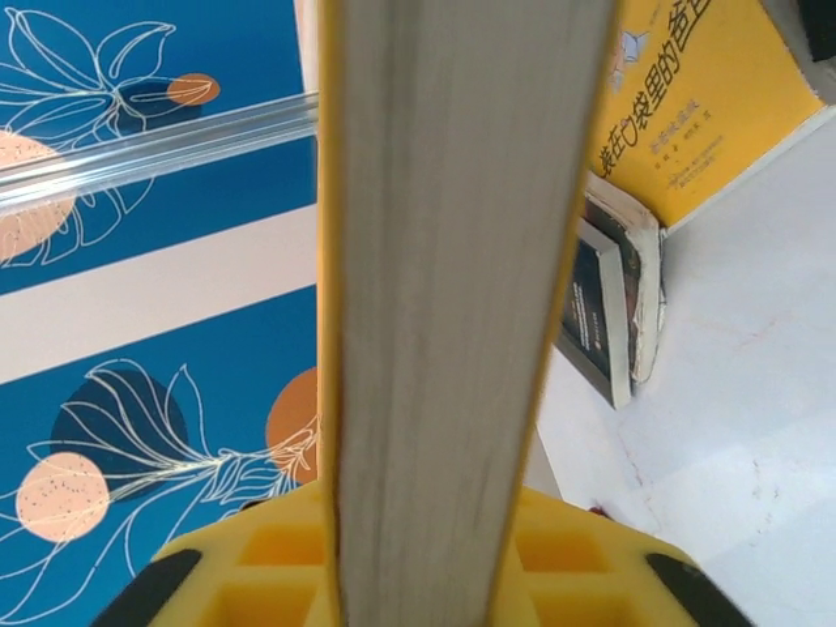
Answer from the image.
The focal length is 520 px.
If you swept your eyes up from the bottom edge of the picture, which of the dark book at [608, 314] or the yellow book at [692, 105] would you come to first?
the dark book

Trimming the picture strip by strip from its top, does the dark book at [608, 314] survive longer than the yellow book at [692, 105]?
yes

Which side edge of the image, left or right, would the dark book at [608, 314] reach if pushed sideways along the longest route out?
left

